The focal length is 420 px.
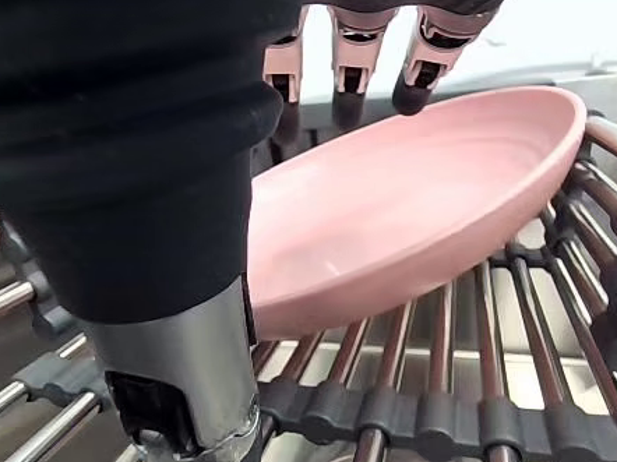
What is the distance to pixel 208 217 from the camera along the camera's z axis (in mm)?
58

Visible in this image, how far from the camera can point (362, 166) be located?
0.27 meters

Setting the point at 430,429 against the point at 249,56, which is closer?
the point at 249,56

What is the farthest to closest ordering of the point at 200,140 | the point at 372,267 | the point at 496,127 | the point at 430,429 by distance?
the point at 496,127 > the point at 430,429 > the point at 372,267 > the point at 200,140

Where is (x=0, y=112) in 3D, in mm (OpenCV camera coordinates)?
(-33, -13, 44)

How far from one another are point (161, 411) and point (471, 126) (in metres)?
0.21

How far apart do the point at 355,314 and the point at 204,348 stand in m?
0.05

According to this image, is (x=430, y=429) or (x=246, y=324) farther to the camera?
(x=430, y=429)

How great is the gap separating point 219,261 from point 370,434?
8.4 cm

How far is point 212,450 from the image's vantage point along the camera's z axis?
7.5cm

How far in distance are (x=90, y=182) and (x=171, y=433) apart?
46 mm

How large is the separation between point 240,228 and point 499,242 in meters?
0.07

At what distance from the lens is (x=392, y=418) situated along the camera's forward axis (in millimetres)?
131

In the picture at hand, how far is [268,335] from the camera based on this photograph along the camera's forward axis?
11.2 cm

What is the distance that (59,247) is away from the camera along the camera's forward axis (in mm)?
53

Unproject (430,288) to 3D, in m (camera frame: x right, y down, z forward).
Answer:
(0.031, 0.015, 0.109)

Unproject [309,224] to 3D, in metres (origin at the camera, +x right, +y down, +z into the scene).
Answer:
(0.000, -0.004, 0.247)

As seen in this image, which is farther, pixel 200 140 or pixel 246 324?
pixel 246 324

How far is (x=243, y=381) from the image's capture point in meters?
0.07

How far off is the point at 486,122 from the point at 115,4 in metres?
0.21

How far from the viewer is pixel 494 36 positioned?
0.38m

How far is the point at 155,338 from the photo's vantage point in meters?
0.06

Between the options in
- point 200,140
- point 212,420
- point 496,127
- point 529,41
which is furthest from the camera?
point 529,41
